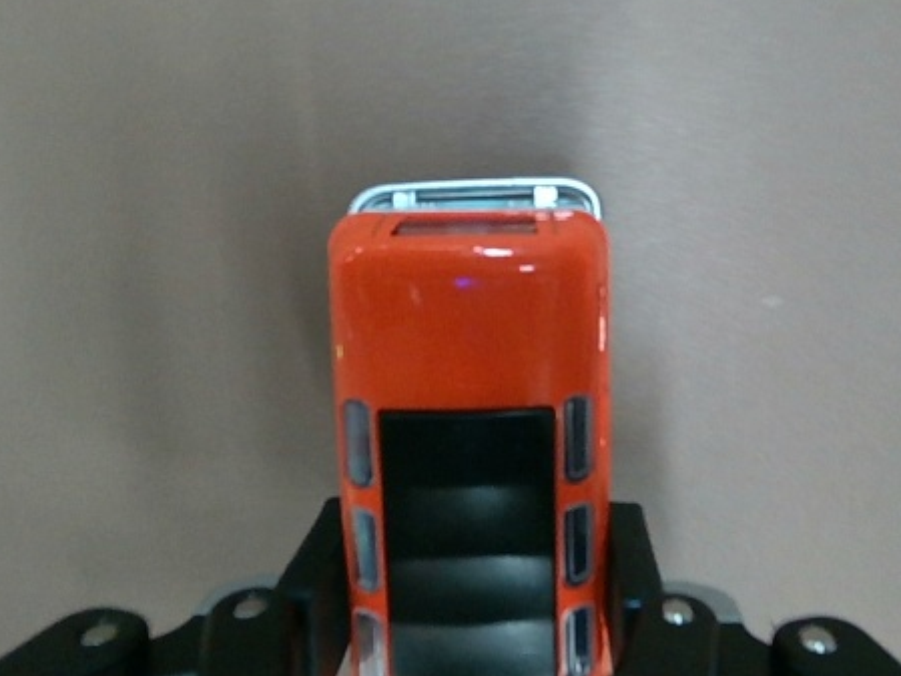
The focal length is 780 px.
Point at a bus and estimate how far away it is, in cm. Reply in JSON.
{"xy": [466, 281], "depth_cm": 12.2}
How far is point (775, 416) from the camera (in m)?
0.189
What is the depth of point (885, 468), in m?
0.193
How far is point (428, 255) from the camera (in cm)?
12.2
